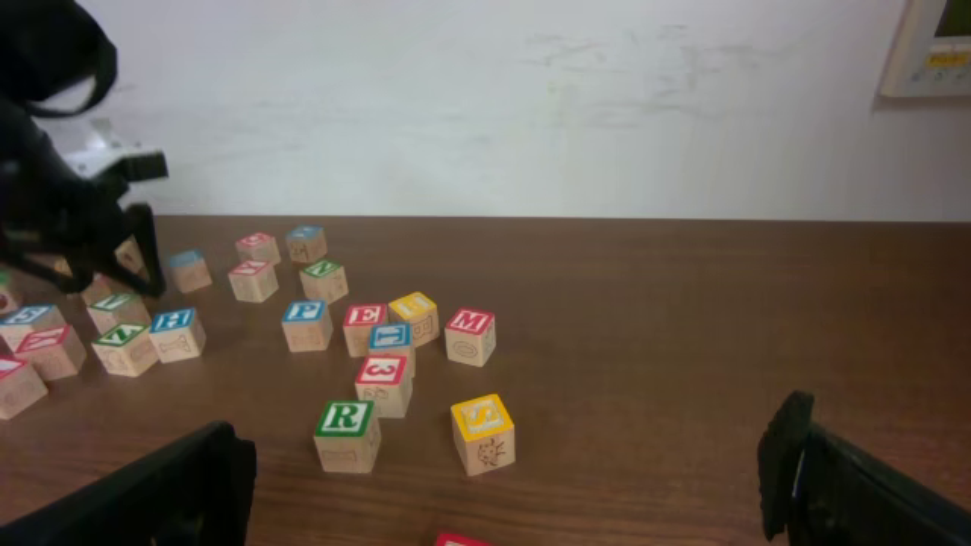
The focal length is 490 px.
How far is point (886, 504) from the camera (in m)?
0.065
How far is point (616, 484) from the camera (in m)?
0.283
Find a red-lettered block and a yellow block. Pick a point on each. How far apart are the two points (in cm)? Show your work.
Red-lettered block: at (52, 349), depth ≈ 38.0 cm
Yellow block: at (483, 419), depth ≈ 29.2 cm
Offset across the image ≈ 33.7 cm
Depth offset = 38.0 − 29.2 = 8.8 cm
Distance = √(offset across the image² + depth offset²) = √(33.7² + 8.8²) = 34.8 cm
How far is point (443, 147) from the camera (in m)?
0.601
